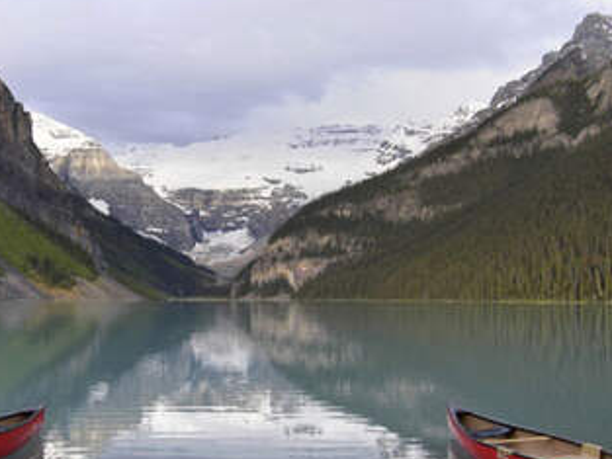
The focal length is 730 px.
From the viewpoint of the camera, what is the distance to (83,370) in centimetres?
4395

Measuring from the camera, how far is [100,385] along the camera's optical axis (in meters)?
37.2

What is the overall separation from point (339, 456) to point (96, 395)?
1606cm

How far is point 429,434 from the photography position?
2640cm

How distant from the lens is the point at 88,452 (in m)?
22.0

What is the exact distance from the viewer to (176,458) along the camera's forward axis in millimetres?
21644

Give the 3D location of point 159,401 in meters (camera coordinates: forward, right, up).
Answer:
(32.85, -6.82, -8.03)

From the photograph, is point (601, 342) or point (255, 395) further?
point (601, 342)

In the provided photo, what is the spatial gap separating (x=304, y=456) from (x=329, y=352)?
3758 centimetres

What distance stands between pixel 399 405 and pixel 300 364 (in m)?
19.0

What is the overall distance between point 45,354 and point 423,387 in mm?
29131

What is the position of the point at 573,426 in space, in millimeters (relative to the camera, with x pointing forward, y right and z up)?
(28358, 10071, -7553)

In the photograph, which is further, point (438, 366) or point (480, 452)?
point (438, 366)

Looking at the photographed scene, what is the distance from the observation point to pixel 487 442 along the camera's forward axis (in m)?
20.0

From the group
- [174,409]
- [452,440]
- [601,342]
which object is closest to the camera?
[452,440]

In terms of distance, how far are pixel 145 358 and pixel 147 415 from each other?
24631 mm

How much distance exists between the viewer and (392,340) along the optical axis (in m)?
71.0

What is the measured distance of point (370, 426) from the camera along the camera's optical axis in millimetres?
27460

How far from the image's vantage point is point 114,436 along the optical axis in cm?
2458

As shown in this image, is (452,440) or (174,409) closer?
(452,440)

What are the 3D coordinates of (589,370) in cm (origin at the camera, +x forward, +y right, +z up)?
(4550, 1693, -861)

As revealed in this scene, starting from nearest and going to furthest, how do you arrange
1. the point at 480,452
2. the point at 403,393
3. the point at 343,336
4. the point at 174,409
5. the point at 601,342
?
1. the point at 480,452
2. the point at 174,409
3. the point at 403,393
4. the point at 601,342
5. the point at 343,336

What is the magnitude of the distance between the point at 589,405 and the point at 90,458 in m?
22.4
